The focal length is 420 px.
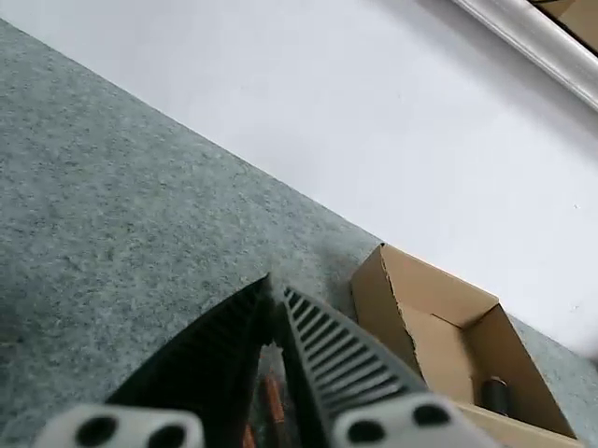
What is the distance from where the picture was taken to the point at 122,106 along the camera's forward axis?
391mm

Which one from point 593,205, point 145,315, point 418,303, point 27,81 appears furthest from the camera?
point 593,205

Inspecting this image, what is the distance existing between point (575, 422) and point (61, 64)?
0.598 m

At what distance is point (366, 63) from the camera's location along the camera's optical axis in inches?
15.77

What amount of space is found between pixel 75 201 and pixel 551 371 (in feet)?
1.665

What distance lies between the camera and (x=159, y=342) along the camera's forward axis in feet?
0.770

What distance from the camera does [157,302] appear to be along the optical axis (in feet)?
0.829

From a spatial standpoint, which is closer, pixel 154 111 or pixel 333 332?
pixel 333 332

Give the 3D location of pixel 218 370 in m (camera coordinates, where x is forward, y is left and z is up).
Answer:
(0.092, 0.018, -0.031)

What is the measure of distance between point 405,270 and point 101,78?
0.340 meters

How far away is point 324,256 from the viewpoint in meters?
0.391

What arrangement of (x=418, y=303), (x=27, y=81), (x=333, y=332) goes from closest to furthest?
(x=333, y=332) → (x=27, y=81) → (x=418, y=303)

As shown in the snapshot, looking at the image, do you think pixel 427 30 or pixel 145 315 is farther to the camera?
pixel 427 30

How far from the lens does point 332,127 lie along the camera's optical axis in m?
0.436

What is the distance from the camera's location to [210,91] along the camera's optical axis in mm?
423

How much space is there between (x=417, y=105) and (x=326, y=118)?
0.297 ft

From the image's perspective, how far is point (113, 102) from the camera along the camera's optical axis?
1.270 feet

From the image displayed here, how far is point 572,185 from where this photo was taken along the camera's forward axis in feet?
1.505

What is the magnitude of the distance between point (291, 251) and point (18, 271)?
0.202 m

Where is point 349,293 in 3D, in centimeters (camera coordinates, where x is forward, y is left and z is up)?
(37.0, -4.5, -6.0)

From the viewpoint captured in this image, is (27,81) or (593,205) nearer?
(27,81)

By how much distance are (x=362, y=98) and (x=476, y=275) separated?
0.270 m

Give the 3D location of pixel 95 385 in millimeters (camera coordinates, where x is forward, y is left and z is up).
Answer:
(200, 96, -76)
